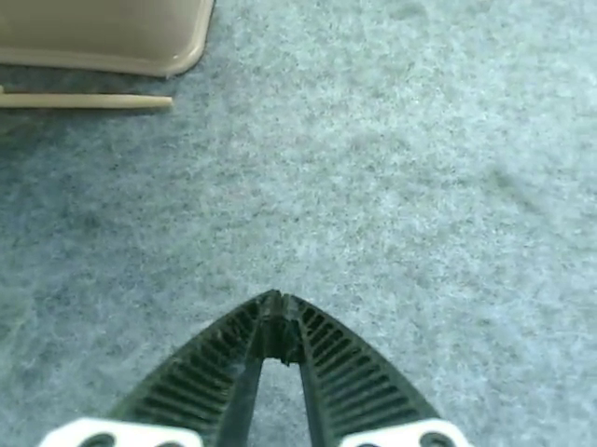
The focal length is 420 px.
* **the spot at pixel (106, 311) z distance from camera:** 5.8 inches
* **closer to viewer the spot at pixel (374, 29) vs the spot at pixel (495, 186):** the spot at pixel (495, 186)
* **the spot at pixel (562, 289) camera distance:** 6.4 inches
